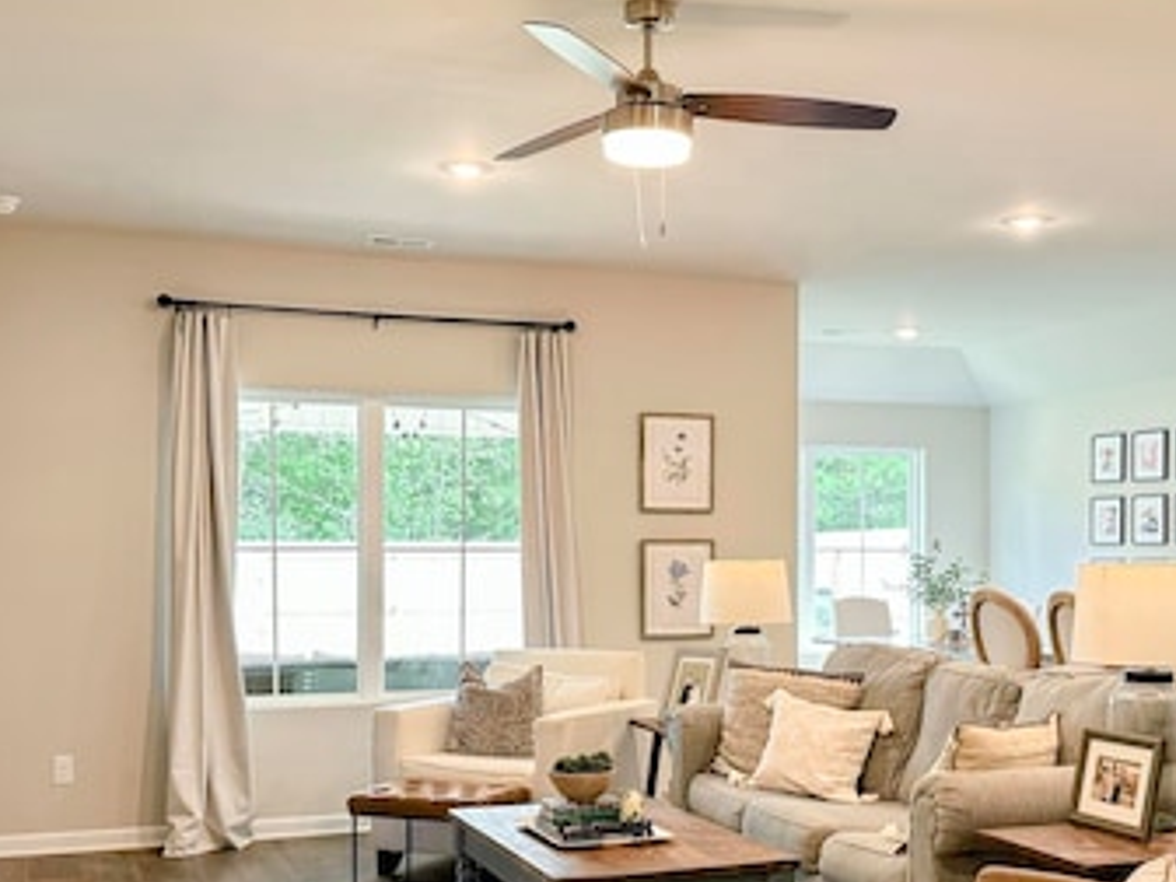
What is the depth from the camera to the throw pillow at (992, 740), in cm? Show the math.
Edges: (944, 749), (1061, 740)
Actual size across the view ≈ 32.7 cm
Apparent size = √((1061 − 944)² + (749 − 740)²) = 117 px
Focal length ≈ 1530 px
Distance = focal length × actual size ÷ apparent size = 1530 × 32.7 ÷ 117 = 427.6 cm
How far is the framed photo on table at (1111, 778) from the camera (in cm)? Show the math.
Edges: (1123, 735), (1109, 832)
Actual size across the view ≈ 25.1 cm
Apparent size = √((1123 − 1109)² + (832 − 735)²) = 98 px
Distance = focal length × actual size ÷ apparent size = 1530 × 25.1 ÷ 98 = 391.9 cm
